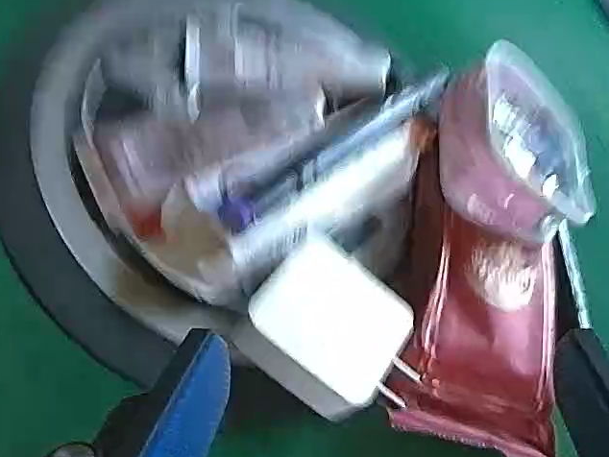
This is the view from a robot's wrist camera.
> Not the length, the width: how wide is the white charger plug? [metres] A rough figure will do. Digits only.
0.05
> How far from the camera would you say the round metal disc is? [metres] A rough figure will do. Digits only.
0.19
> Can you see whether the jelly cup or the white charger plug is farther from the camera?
jelly cup
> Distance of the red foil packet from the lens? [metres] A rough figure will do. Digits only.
0.24
